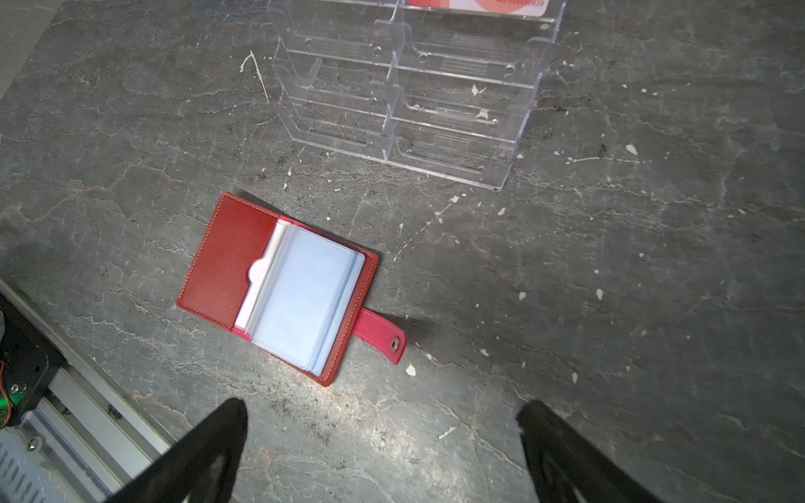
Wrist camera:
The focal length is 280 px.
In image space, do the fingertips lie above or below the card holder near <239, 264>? The fingertips appear below the card holder near <239, 264> in the picture.
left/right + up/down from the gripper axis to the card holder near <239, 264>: You'd move 5.0 inches left and 1.4 inches down.
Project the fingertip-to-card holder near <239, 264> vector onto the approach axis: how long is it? 6.2 inches forward.
